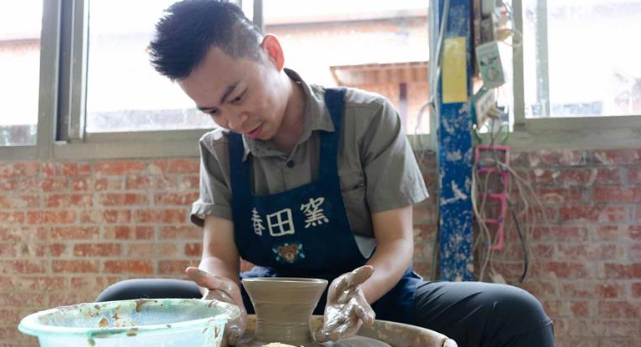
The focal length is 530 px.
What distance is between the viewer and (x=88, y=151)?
7.66 feet

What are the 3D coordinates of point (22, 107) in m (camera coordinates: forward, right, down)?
(2.51, -1.41, -0.31)

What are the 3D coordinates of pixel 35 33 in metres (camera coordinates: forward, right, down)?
(2.52, -1.35, -0.66)

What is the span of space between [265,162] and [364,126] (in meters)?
0.28

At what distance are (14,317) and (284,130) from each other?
66.6 inches

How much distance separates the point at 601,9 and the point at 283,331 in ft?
6.27

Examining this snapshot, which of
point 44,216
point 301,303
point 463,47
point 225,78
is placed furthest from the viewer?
point 44,216

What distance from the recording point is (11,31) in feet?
8.43

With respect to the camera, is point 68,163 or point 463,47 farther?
point 68,163

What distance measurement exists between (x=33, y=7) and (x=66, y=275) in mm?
1299

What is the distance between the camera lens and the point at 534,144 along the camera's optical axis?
2001 mm

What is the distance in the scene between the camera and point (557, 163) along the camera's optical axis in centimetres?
196

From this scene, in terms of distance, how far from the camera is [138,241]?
226 centimetres

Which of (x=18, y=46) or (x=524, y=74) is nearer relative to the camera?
(x=524, y=74)

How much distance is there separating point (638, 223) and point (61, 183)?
2329 mm

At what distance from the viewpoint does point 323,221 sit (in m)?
1.32

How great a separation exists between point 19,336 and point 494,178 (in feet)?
6.83

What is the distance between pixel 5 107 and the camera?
2.54m

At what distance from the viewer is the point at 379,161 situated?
1358 millimetres

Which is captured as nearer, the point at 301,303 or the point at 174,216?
the point at 301,303

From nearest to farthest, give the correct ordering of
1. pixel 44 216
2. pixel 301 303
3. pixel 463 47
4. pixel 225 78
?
pixel 301 303, pixel 225 78, pixel 463 47, pixel 44 216

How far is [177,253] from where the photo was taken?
2220 millimetres

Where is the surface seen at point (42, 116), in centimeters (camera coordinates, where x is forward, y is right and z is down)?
(241, -126, -26)
